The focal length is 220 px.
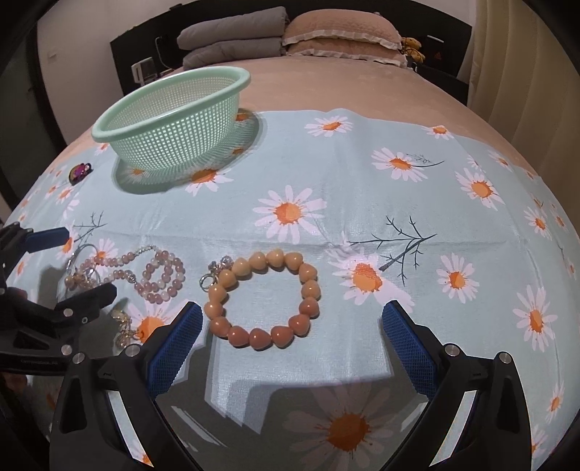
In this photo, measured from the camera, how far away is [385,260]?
141mm

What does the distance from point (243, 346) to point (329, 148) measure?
0.196 m

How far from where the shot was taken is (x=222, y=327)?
11.7 cm

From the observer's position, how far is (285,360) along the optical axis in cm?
10.8

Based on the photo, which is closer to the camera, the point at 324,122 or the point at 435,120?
the point at 324,122

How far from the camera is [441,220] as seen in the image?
153mm

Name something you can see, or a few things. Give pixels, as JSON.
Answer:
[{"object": "orange bracelet", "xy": [262, 298]}]

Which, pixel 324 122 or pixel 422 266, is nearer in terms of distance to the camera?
pixel 422 266

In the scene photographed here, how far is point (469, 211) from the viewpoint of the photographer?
0.157 metres

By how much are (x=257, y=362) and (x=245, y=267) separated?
0.062 metres

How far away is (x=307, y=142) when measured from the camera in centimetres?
22.5

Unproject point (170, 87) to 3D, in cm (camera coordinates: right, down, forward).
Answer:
(-18.5, -24.0, 25.1)

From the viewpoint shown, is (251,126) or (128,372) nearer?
(128,372)

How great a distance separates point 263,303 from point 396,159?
7.47 inches

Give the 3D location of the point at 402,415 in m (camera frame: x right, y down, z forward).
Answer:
(0.062, 0.094, 0.081)

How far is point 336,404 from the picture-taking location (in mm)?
90

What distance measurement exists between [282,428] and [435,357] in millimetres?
80

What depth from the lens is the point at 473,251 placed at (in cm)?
13.5
